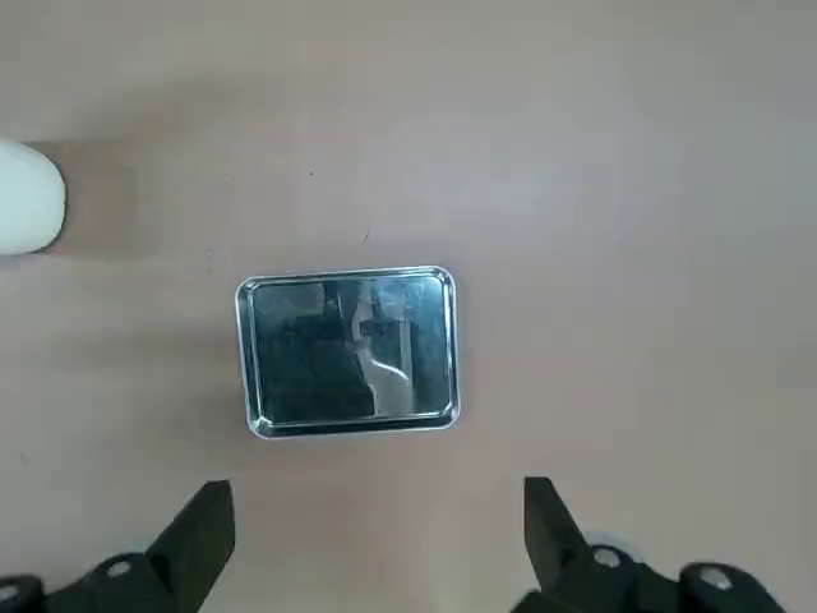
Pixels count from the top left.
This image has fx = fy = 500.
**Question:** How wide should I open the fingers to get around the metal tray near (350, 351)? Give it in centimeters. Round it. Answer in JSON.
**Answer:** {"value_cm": 27}

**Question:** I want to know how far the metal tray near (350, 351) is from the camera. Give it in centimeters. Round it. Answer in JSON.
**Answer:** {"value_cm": 62}

